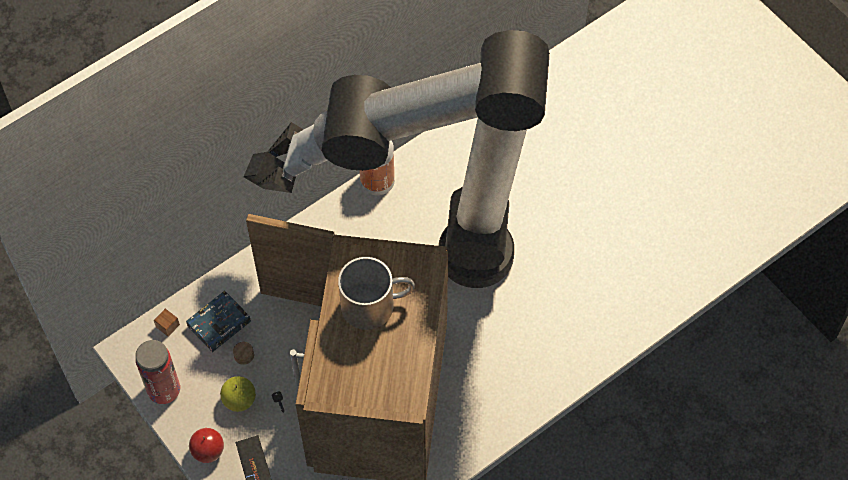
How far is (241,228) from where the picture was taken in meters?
3.804

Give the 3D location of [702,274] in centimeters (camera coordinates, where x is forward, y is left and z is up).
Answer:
(311.1, -52.2, -6.5)

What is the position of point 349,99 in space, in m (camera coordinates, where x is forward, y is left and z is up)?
(2.702, 0.121, 0.229)

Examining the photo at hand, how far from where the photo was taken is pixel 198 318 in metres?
3.044

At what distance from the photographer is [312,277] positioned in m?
2.982

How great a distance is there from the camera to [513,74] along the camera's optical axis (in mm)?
2556

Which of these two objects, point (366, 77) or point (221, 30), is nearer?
point (366, 77)

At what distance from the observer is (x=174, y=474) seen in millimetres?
3840

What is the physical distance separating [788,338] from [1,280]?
192.4cm

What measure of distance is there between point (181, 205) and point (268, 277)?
0.600 meters

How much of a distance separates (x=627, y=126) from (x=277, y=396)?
88.0cm

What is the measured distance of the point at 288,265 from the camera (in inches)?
116.63

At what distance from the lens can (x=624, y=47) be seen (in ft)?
11.027

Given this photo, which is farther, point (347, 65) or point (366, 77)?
point (347, 65)

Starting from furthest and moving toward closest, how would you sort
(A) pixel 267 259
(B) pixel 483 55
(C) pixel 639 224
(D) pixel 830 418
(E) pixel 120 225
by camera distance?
(D) pixel 830 418
(E) pixel 120 225
(C) pixel 639 224
(A) pixel 267 259
(B) pixel 483 55

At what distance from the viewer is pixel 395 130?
268.2 centimetres

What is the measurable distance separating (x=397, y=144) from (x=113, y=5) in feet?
3.290
